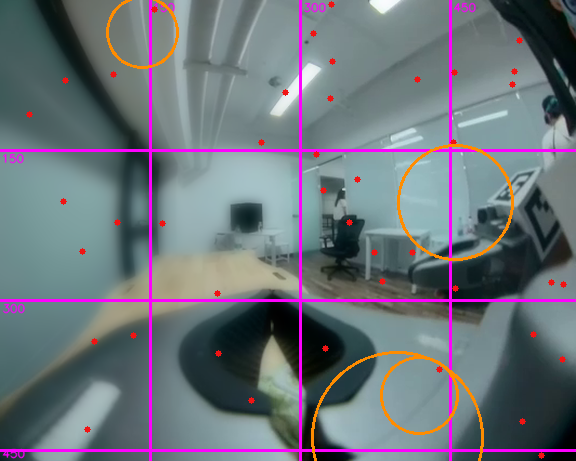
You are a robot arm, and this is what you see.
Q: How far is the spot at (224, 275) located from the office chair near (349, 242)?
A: Approx. 2.45 m.
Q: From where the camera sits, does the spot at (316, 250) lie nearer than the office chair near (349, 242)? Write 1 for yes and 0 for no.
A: 0
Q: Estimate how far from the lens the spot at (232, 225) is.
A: Approx. 2.72 m.
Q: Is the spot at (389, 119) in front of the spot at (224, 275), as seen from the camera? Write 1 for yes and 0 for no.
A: 0
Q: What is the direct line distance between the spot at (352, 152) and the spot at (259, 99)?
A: Approx. 2.30 m.
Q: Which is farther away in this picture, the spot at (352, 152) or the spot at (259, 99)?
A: The spot at (352, 152).
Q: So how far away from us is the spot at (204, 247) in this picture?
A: Approx. 3.01 m.
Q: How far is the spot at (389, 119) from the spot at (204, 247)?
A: Approx. 4.36 m.
